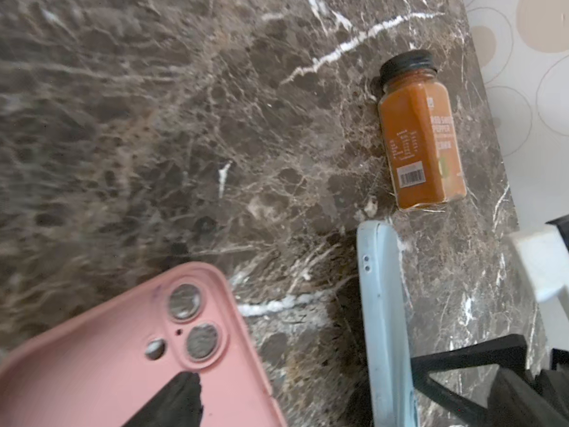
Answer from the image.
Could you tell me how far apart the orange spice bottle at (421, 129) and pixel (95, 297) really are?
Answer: About 20.0 cm.
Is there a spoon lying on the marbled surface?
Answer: No, there's no spoon
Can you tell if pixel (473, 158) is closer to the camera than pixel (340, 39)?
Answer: No.
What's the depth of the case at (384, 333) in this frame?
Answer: About 15.9 cm.
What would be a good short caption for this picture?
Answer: Phone cases and spice on marble
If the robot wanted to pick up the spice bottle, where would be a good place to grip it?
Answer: Around the sides of its body
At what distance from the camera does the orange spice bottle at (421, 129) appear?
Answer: About 21.2 cm.
